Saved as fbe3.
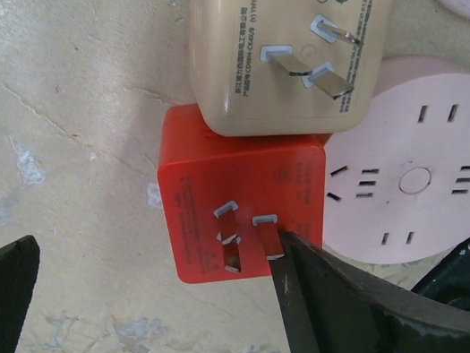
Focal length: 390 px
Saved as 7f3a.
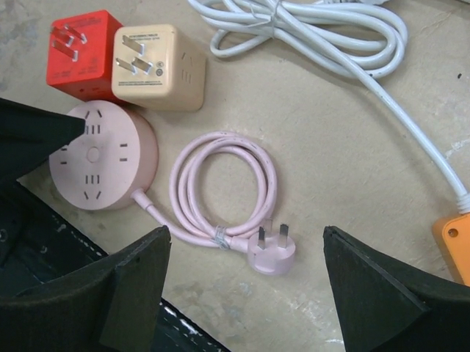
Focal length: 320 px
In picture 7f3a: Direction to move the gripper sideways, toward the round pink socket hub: left.
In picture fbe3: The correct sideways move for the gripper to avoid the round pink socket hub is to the left.
